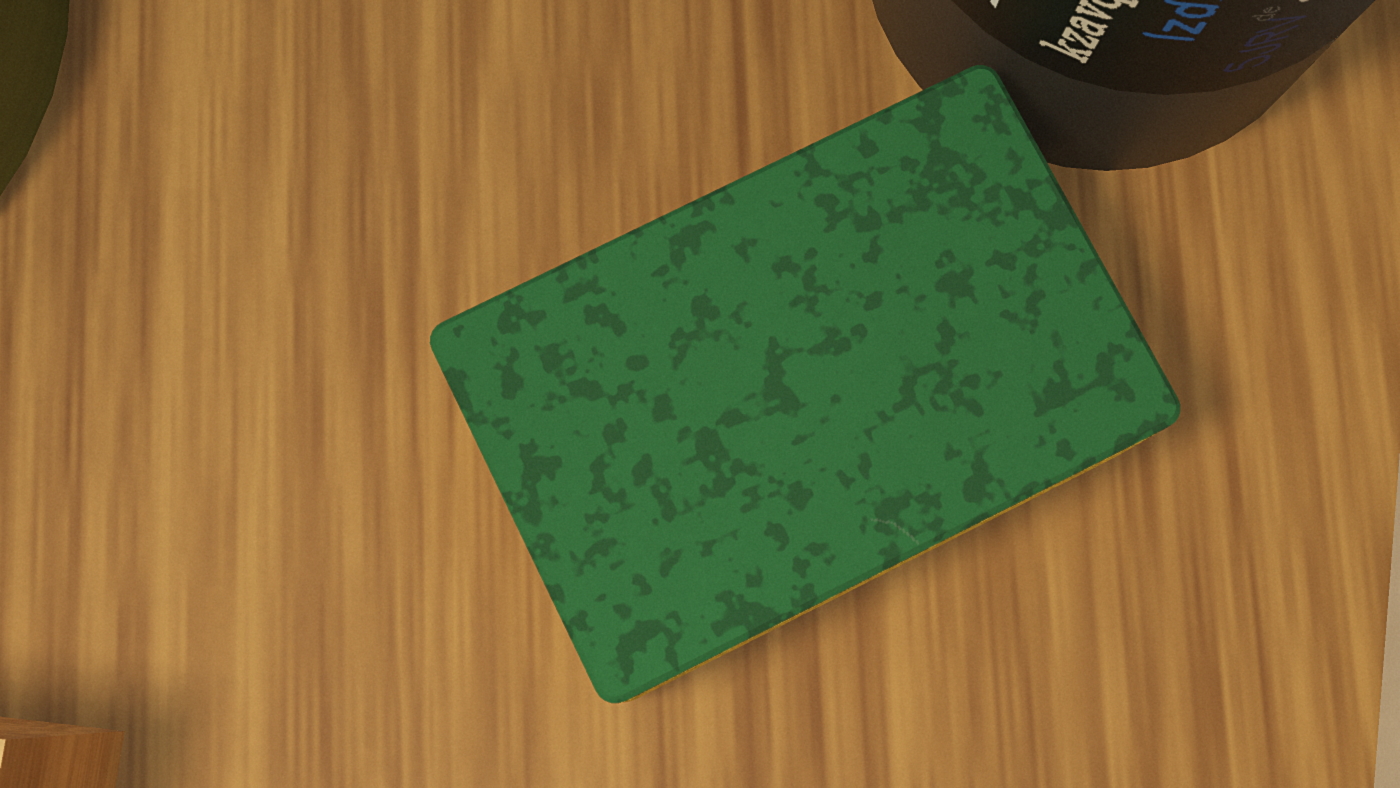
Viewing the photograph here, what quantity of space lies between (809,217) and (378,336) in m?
0.085

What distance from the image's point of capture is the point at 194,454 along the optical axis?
0.977 ft

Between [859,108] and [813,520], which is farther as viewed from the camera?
[859,108]

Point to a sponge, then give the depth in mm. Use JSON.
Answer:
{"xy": [801, 382], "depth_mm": 260}

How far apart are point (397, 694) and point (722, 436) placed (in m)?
0.079

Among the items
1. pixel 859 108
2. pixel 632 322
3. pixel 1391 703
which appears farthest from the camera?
pixel 859 108

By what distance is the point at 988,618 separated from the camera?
0.292 m

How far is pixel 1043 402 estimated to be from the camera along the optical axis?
10.20 inches

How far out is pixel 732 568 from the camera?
0.255m

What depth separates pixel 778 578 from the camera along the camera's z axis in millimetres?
255

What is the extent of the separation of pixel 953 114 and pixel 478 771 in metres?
0.136

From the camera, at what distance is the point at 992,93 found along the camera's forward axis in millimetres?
268

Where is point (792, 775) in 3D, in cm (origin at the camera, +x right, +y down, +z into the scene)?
(1.6, 6.5, 28.8)

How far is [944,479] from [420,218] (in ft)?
0.361

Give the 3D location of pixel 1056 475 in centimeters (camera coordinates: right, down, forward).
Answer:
(5.5, 1.2, 25.7)

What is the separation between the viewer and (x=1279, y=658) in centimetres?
29.1

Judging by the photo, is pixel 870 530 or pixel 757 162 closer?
pixel 870 530

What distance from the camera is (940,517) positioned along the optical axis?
0.256 m
